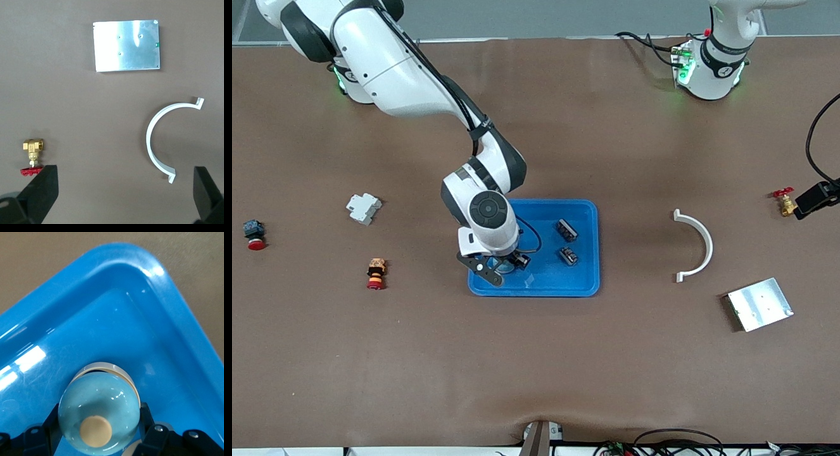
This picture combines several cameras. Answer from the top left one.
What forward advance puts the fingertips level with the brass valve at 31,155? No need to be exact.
The brass valve at 31,155 is 0.32 m ahead.
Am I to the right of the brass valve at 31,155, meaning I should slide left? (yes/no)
Yes
